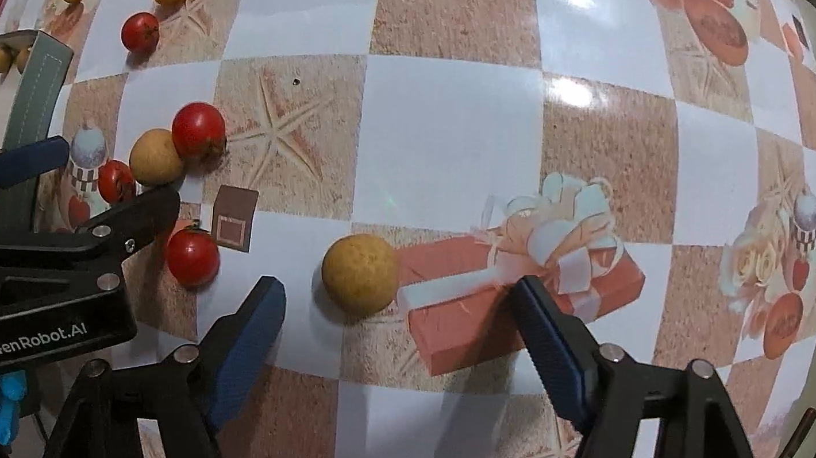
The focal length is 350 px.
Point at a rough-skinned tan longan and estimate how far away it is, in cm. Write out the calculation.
Pixel: (359, 272)
Edges: (345, 236), (379, 311)
Apparent size = √((379 − 345)² + (311 − 236)²) = 82 px
Physical size ≈ 2.6 cm
Distance from the camera = focal length × physical size / apparent size = 350 × 2.6 / 82 = 11.1 cm
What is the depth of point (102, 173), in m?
0.122
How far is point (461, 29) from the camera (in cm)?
12.7
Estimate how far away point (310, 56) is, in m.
0.131
